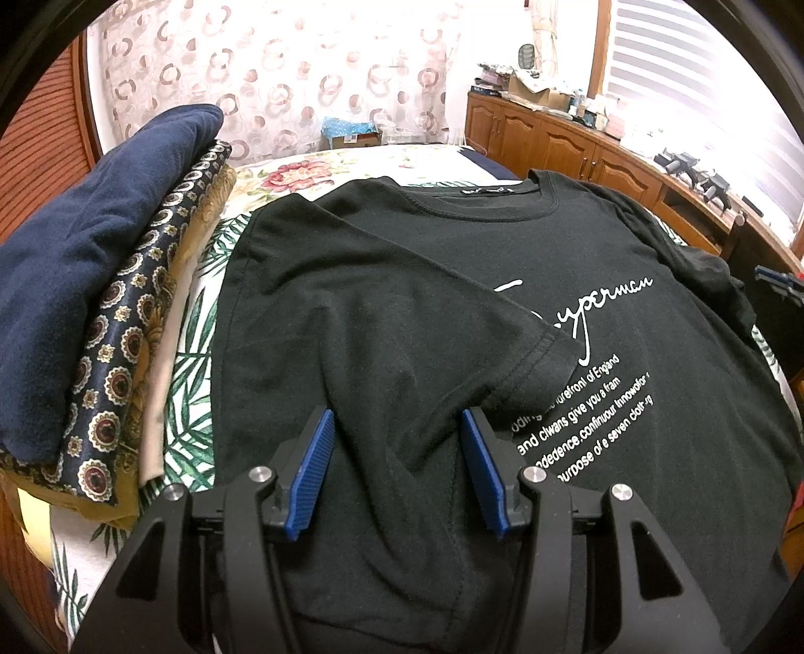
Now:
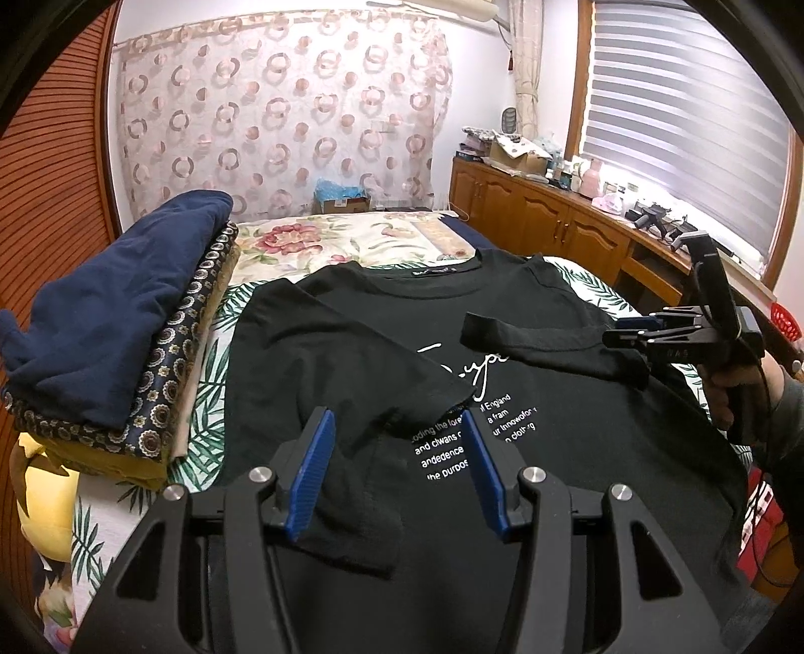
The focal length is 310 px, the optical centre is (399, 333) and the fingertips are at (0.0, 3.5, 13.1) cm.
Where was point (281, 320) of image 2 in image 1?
[290, 251]
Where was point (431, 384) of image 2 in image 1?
[528, 343]
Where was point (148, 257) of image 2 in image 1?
[98, 188]
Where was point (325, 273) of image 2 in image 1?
[349, 190]
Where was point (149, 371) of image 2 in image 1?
[86, 356]
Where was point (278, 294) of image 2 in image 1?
[285, 216]
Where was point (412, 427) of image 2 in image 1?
[513, 415]
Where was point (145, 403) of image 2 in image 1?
[80, 414]
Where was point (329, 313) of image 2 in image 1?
[359, 237]
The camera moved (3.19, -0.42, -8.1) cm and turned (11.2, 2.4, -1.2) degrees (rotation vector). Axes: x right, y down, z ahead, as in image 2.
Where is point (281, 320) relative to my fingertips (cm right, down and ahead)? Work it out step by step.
In image 1: (290, 251)
Lens distortion: too large to triangulate
Estimated depth ≈ 25.6 cm
Right of the camera ≈ -10.3 cm
Down from the camera ≈ -1.2 cm
From the fingertips = (right, down, depth) - fingertips = (-10.3, -1.2, 25.6) - (0.0, 3.5, 13.1) = (-10.3, -4.7, 12.5) cm
Is that point where the fingertips would close? no
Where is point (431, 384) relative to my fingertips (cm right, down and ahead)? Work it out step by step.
In image 1: (528, 343)
Lens distortion: small
Corrected for the turn = (528, 343) rotated by (-11.2, -2.4, 1.2) degrees = (515, 407)
Disparity in x = 515 - 431 = 84 px
Pixels from centre = 515 - 399 = 116 px
Depth = (focal length * move right - pixels from centre * move ahead) / disparity = (310 * 3.19 - 116 * (-8.1)) / 84 = (988.9 - (-939.6)) / 84 = 1928.5 / 84 = 23.0 cm
Right of the camera = (x - centre x) * depth / focal length = (431 - 399) * 23.0 / 310 = 2.4 cm
Down from the camera = (y - centre y) * depth / focal length = (384 - 333) * 23.0 / 310 = 3.8 cm
From the fingertips = (right, down, depth) - fingertips = (2.4, 3.8, 23.0) - (0.0, 3.5, 13.1) = (2.4, 0.3, 9.9) cm
Is that point where the fingertips would close? no
